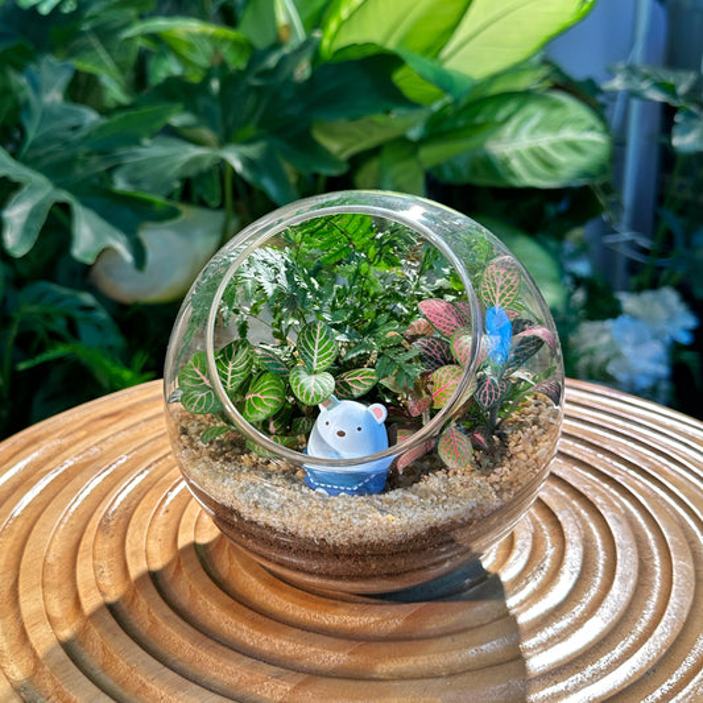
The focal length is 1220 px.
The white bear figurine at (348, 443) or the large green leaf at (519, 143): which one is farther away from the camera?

The large green leaf, by depth.

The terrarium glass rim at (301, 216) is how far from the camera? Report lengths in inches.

About 18.4 in from the camera.

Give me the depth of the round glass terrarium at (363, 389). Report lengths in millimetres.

450 mm, roughly.

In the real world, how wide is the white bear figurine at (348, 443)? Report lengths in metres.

0.031 m

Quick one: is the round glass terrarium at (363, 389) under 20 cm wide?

Yes

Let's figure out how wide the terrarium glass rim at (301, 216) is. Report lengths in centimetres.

Close to 10.3 cm.

